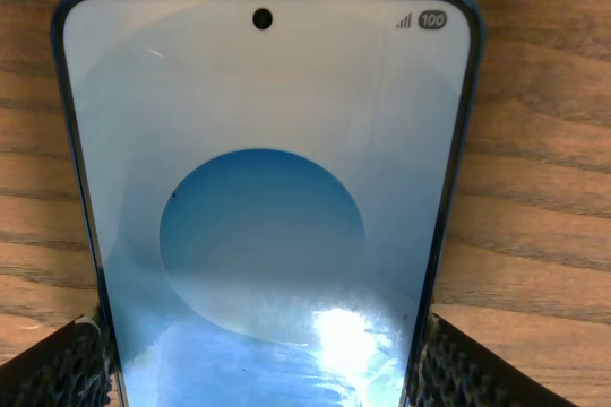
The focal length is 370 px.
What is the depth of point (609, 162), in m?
0.079
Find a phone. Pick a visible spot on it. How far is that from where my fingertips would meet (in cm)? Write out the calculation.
Where the fingertips would meet: at (264, 334), depth ≈ 9.5 cm
Phone: at (268, 112), depth ≈ 7.0 cm
Forward = object depth - fingertip depth = 7.0 - 9.5 = -2.5 cm
Right of the fingertips ≈ 0.1 cm
Down from the fingertips ≈ -5.1 cm
Total distance = sqrt(forward^2 + right^2 + down^2) = sqrt((-2.5)^2 + 0.1^2 + (-5.1)^2) = 5.7 cm
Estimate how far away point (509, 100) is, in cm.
7.5
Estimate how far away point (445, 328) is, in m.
0.086
